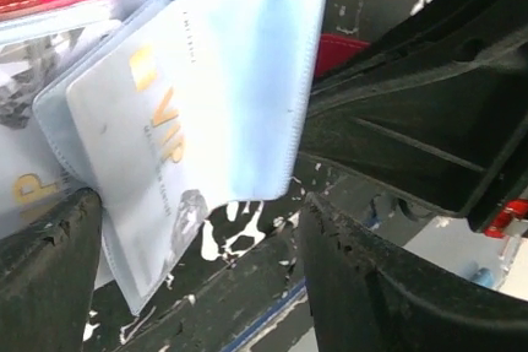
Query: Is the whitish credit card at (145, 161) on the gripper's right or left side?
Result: Left
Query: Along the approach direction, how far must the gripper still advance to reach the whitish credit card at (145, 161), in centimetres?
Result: 1.4cm
